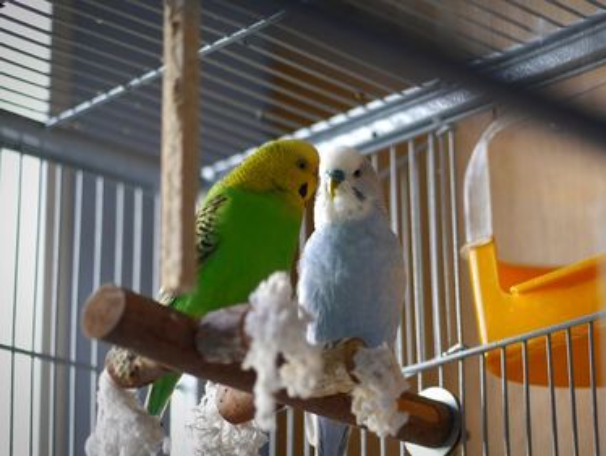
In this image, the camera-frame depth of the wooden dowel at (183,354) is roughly eighty-two centimetres.
